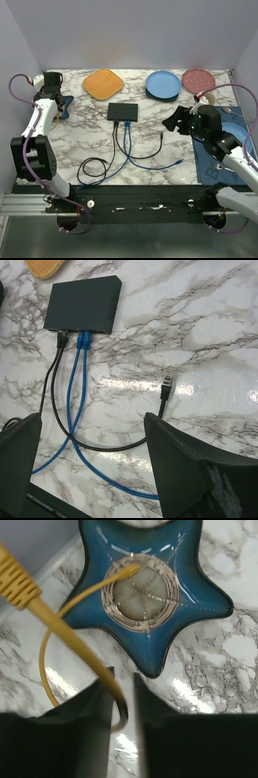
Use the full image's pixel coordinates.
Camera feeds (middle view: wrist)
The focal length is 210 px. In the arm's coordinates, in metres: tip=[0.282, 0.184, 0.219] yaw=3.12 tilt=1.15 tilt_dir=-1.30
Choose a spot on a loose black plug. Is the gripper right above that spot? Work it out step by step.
Loose black plug: pixel (167, 382)
Where the gripper would land: (168, 423)
Error right in the picture ≈ 0.007 m
Error up in the picture ≈ 0.058 m
Picture right, in the arm's axes = (cos(yaw), sin(yaw)) = (cos(3.12), sin(3.12)) = (-1.000, 0.022)
Picture up, in the arm's axes = (-sin(yaw), cos(yaw)) = (-0.022, -1.000)
Move = error right * picture right + error up * picture up = 0.007 * (-1.000, 0.022) + 0.058 * (-0.022, -1.000) = (-0.008, -0.058) m
New position = tip + move = (0.282, 0.184) + (-0.008, -0.058) = (0.274, 0.126) m
Distance to move = sqrt((-0.008)^2 + (-0.058)^2) = 0.059 m
Lined up (within 0.02 m)? 0.059 >= 0.02, so no
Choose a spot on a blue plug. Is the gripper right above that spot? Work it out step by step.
Blue plug: pixel (84, 338)
Where the gripper would land: (168, 423)
Error right in the picture ≈ -0.139 m
Error up in the picture ≈ 0.162 m
Picture right, in the arm's axes = (cos(yaw), sin(yaw)) = (cos(3.12), sin(3.12)) = (-1.000, 0.022)
Picture up, in the arm's axes = (-sin(yaw), cos(yaw)) = (-0.022, -1.000)
Move = error right * picture right + error up * picture up = -0.139 * (-1.000, 0.022) + 0.162 * (-0.022, -1.000) = (0.135, -0.165) m
New position = tip + move = (0.282, 0.184) + (0.135, -0.165) = (0.417, 0.019) m
Distance to move = sqrt(0.135^2 + (-0.165)^2) = 0.213 m
Lined up (within 0.02 m)? 0.213 >= 0.02, so no
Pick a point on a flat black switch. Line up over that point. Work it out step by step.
Flat black switch: pixel (83, 303)
Where the gripper would land: (168, 423)
Error right in the picture ≈ -0.132 m
Error up in the picture ≈ 0.226 m
Picture right, in the arm's axes = (cos(yaw), sin(yaw)) = (cos(3.12), sin(3.12)) = (-1.000, 0.022)
Picture up, in the arm's axes = (-sin(yaw), cos(yaw)) = (-0.022, -1.000)
Move = error right * picture right + error up * picture up = -0.132 * (-1.000, 0.022) + 0.226 * (-0.022, -1.000) = (0.127, -0.229) m
New position = tip + move = (0.282, 0.184) + (0.127, -0.229) = (0.409, -0.045) m
Distance to move = sqrt(0.127^2 + (-0.229)^2) = 0.262 m
Already lined up (within 0.02 m)? 0.262 >= 0.02, so no
